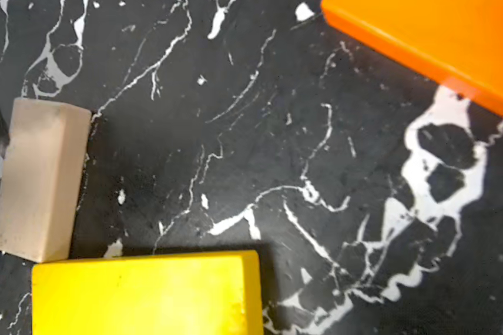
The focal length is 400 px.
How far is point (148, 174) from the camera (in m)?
0.15
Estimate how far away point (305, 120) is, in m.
0.13
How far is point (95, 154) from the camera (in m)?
0.17
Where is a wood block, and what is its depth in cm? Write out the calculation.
Position in the image: (49, 130)
Opposite edges: (3, 174), (79, 187)
Size in the image = √((79 − 3)² + (187 − 174)²) = 77 px
Real size ≈ 3.1 cm
Depth = focal length × real size / size in the image = 400 × 3.1 / 77 = 16.1 cm
